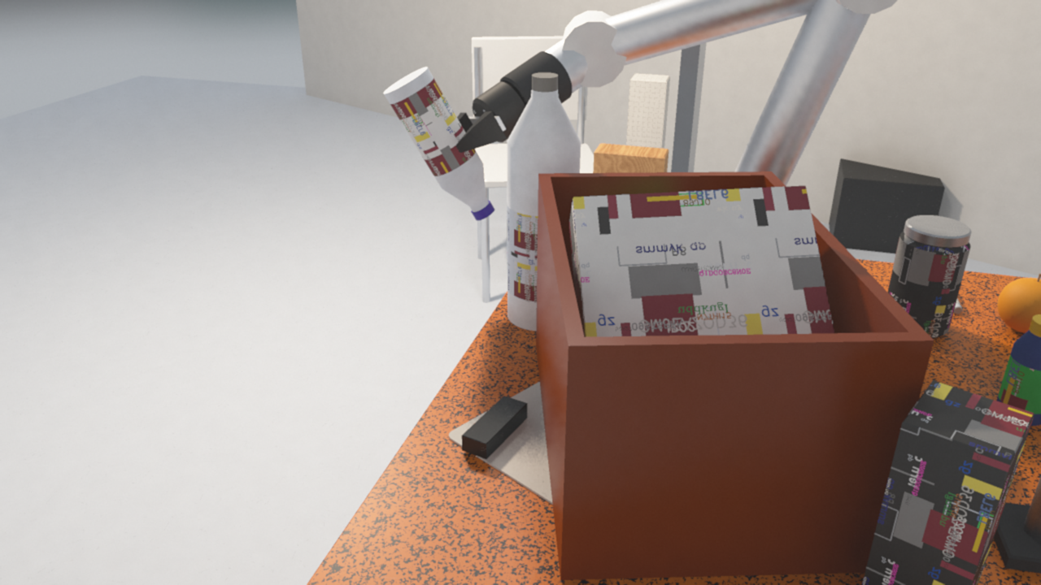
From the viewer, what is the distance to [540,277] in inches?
36.11

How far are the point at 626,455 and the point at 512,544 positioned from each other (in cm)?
15.8

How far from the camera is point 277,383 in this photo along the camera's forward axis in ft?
8.280

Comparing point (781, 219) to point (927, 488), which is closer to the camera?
point (927, 488)

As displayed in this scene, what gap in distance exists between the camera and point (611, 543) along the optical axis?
67.2 centimetres

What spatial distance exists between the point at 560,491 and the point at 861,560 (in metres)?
0.254

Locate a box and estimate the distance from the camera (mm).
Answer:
[698, 263], 719 mm

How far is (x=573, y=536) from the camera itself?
668mm

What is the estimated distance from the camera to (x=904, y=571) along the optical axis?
608 millimetres

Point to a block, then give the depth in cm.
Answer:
(494,426), 84.5 cm

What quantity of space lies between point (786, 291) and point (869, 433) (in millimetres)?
138

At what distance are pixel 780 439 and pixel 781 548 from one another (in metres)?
0.110

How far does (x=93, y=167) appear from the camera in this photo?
14.320ft

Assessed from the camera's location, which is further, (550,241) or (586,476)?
(550,241)

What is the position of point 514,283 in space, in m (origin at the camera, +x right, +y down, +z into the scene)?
(-0.008, -0.011, 1.056)

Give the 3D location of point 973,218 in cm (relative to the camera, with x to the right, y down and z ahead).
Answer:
(177.4, -28.8, 330.9)

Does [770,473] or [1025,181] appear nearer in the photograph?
[770,473]

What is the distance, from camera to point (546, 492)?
785mm

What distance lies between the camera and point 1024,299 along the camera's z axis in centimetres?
103.5
